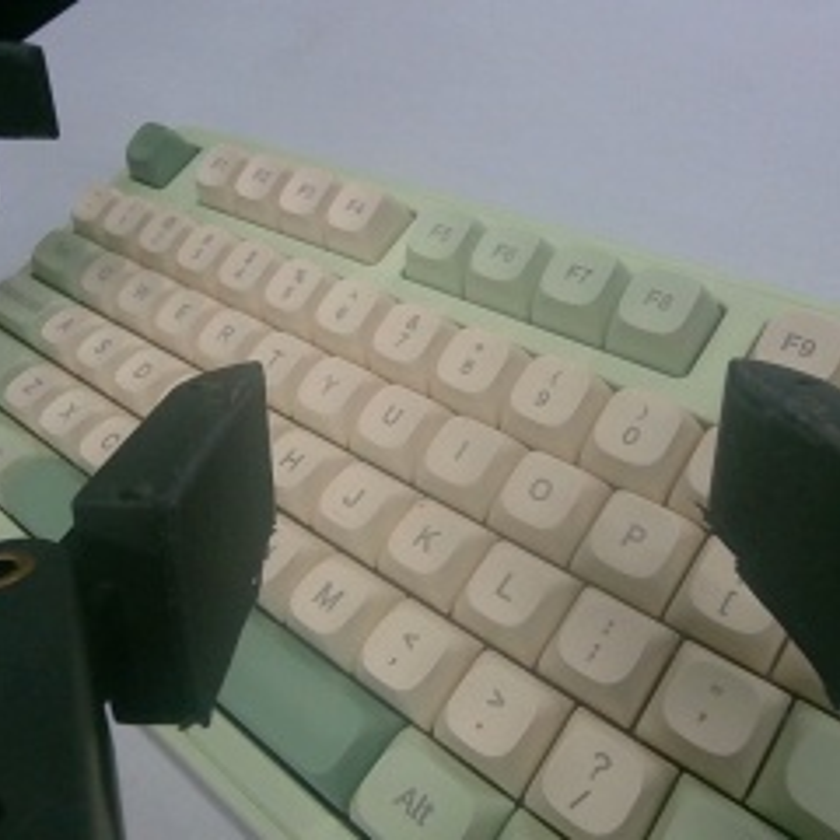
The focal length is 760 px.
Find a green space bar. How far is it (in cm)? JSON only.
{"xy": [299, 705], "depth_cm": 13.0}
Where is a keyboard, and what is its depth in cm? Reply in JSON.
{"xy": [519, 673], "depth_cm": 12.2}
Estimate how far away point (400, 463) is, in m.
0.153
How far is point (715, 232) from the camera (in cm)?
20.5
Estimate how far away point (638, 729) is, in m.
0.115
